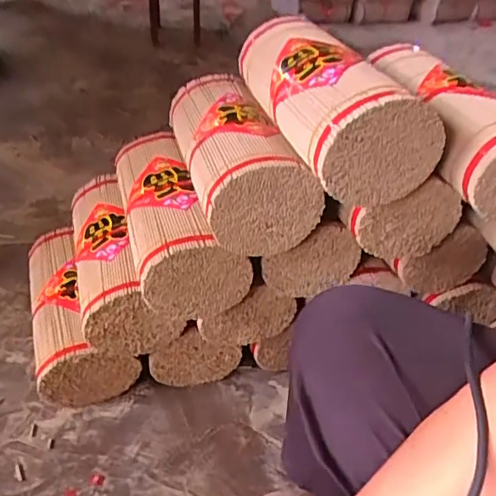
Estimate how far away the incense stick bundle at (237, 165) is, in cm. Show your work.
Opposite edges: (178, 90), (297, 245)
Physical size ≈ 26.9 cm
Size in pixels = √((297 − 178)² + (245 − 90)²) = 195 px
Focal length ≈ 530 px
Depth = focal length × physical size / size in pixels = 530 × 26.9 / 195 = 73.1 cm
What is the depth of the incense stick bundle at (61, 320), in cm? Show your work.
Opposite edges: (38, 237), (119, 395)
Physical size ≈ 29.9 cm
Size in pixels = √((119 − 38)² + (395 − 237)²) = 178 px
Depth = focal length × physical size / size in pixels = 530 × 29.9 / 178 = 89.0 cm
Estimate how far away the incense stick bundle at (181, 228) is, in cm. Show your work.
Opposite edges: (123, 145), (224, 311)
Physical size ≈ 28.3 cm
Size in pixels = √((224 − 123)² + (311 − 145)²) = 194 px
Depth = focal length × physical size / size in pixels = 530 × 28.3 / 194 = 77.3 cm
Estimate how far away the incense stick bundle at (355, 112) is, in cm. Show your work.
Opposite edges: (241, 47), (424, 182)
Physical size ≈ 28.1 cm
Size in pixels = √((424 − 241)² + (182 − 47)²) = 227 px
Depth = focal length × physical size / size in pixels = 530 × 28.1 / 227 = 65.6 cm
